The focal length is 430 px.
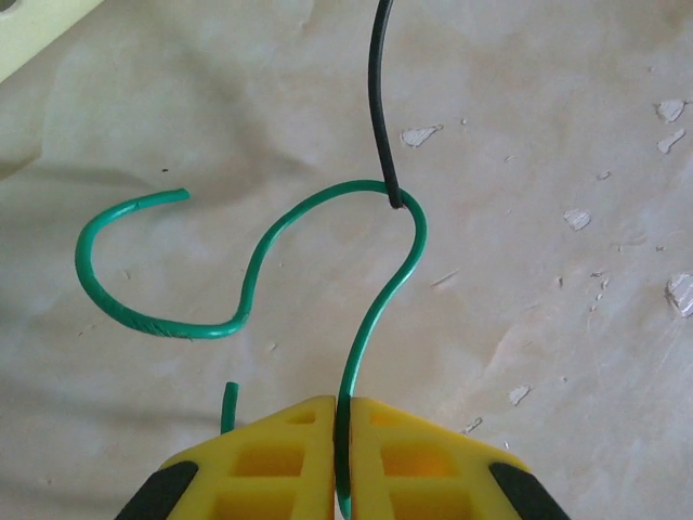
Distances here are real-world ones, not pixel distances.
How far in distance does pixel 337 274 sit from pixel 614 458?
0.10 m

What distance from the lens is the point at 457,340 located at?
0.402 feet

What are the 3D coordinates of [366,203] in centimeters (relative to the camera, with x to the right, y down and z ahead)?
(0.8, -1.7, 12.2)

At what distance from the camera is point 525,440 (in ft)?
0.40

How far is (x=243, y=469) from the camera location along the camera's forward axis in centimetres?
6.9

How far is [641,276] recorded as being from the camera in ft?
0.42

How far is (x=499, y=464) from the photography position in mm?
64

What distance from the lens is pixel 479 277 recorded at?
124 mm

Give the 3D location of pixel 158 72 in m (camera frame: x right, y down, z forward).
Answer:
(-0.050, -0.053, 0.118)

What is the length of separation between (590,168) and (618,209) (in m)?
0.01

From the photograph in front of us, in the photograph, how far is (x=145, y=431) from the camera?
0.373 feet

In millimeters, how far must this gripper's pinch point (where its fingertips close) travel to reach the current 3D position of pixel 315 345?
29

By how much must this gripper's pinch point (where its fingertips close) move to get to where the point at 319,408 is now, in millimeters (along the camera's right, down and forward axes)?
(-5, -6, -10)

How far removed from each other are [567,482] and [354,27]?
0.15 meters

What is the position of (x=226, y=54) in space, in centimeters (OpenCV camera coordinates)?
(-3.2, -5.9, 12.0)

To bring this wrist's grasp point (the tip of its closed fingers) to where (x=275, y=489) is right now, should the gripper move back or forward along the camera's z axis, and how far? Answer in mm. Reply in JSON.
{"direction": "back", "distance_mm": 34}

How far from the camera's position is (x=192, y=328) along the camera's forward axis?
0.351ft

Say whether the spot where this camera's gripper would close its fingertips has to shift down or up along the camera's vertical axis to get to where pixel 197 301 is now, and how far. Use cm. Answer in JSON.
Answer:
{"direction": "up", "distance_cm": 2.4}

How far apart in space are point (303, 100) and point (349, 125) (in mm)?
15

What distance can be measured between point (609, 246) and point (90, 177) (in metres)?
0.15

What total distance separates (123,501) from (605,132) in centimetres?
17.4

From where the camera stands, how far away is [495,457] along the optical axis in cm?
6.6
